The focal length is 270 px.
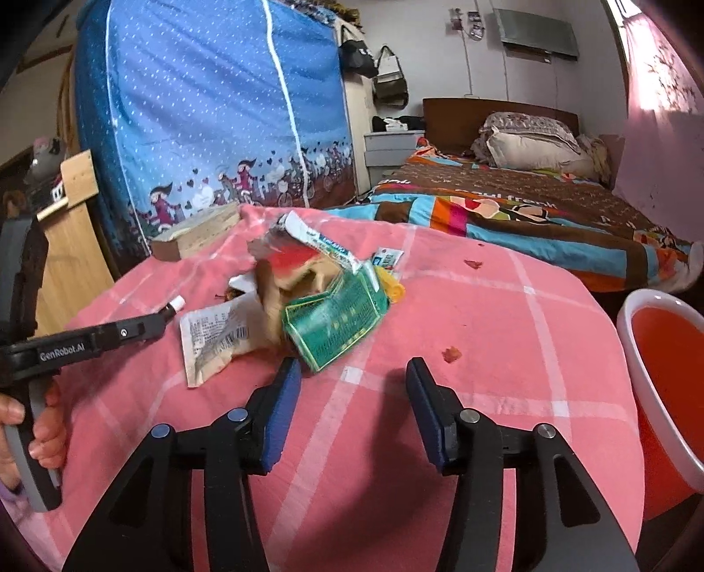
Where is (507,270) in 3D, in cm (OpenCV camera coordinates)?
(13.0, -1.9, 19.4)

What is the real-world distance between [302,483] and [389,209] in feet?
1.762

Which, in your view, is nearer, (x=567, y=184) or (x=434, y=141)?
(x=567, y=184)

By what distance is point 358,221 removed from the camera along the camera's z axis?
301 millimetres

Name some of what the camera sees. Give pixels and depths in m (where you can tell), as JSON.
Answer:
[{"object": "red bin", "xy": [660, 352]}, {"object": "pink bench", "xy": [484, 308], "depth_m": 0.157}]

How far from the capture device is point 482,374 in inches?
4.63

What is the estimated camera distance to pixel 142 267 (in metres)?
0.323

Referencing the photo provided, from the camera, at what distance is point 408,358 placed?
130 mm

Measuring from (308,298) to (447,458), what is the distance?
0.098 metres

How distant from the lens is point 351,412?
109mm

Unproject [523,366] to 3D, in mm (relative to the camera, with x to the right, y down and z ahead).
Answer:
(91, 38, 117)

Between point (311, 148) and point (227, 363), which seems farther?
point (311, 148)

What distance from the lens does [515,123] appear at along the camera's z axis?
1353 millimetres

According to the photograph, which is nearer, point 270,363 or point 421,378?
point 421,378

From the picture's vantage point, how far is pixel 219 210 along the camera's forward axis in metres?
0.358

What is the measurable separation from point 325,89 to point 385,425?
67.13 inches

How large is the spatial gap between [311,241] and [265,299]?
5.6 cm

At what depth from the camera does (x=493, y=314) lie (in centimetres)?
15.3
